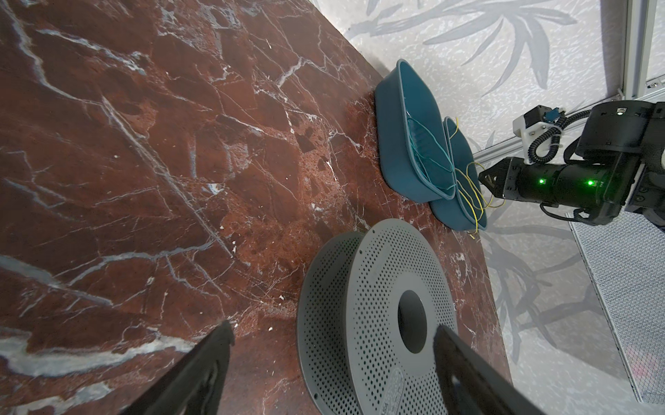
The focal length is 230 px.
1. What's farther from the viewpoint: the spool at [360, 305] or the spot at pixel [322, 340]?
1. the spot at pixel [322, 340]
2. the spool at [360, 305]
1
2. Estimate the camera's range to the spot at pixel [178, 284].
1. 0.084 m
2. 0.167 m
2
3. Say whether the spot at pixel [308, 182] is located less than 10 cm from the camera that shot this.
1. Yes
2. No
2
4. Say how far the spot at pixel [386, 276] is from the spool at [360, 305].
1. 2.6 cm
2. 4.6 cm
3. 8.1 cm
2
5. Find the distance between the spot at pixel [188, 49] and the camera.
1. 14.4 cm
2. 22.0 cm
2
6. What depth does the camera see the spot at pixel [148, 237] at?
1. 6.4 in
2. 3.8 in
1
